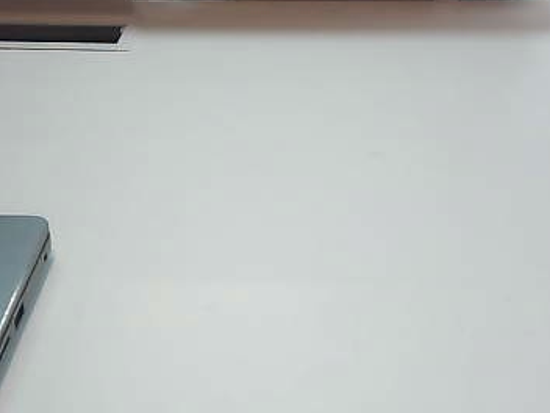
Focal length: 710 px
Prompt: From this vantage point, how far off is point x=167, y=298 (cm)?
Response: Around 33.9 cm.

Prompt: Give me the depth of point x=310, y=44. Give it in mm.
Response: The camera is 653 mm from point x=310, y=44.

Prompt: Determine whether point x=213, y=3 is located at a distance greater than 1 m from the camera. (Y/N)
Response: N

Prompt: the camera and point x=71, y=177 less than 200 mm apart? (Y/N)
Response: N

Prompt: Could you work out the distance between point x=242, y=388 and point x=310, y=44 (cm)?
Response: ~42.7 cm

